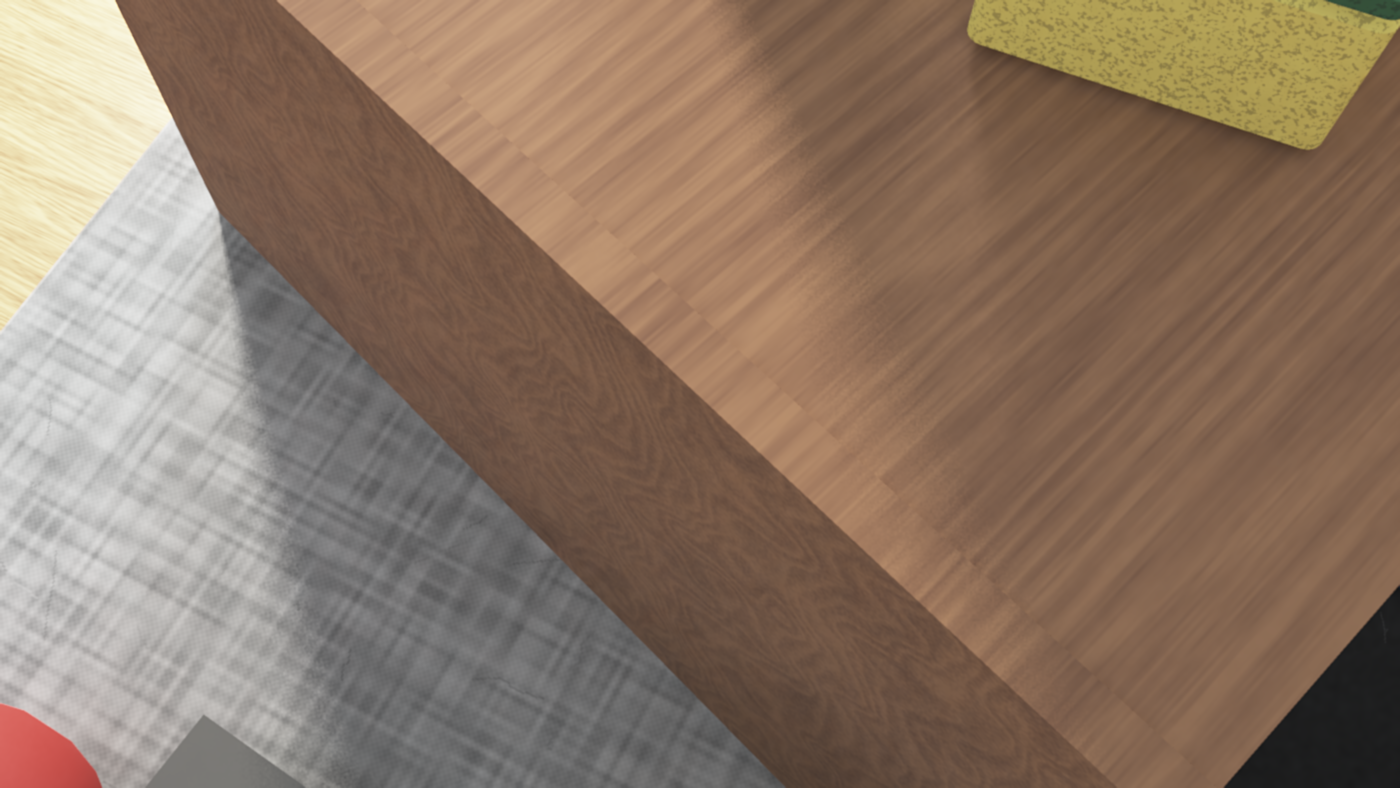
### Please tell me the depth of the spot at (x=1388, y=730) as seen from the camera. Answer in m. Number only.
0.38

### distance the spot at (x=1308, y=733) and the spot at (x=1147, y=418)
Answer in m. Number only.
0.18

### Camera distance of the spot at (x=335, y=66)? Answer in m. Number only.
0.27

### Are the camera and the spot at (x=1308, y=733) separated by more than 0.3m?
yes

### Is it the case that the spot at (x=501, y=471) lies farther from the camera than the spot at (x=1147, y=418)?
yes

